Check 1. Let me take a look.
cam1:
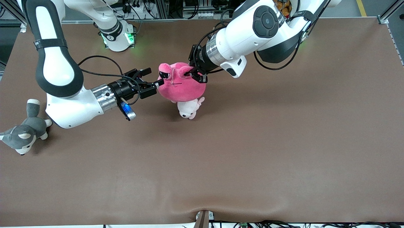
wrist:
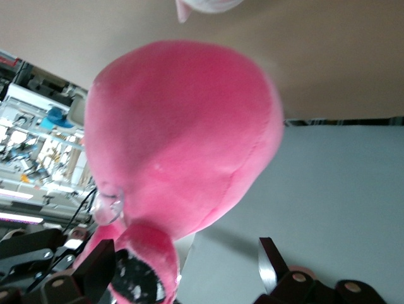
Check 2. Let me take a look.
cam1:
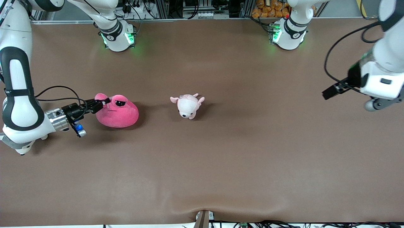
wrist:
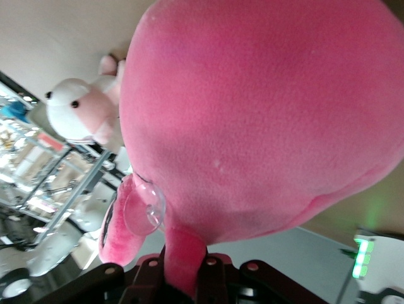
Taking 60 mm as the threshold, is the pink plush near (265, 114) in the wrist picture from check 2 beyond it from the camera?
yes
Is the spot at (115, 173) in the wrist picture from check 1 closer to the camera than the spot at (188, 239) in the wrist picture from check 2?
no
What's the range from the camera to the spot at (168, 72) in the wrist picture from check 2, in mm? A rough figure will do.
102 mm
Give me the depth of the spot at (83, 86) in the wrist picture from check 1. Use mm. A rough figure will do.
1298 mm
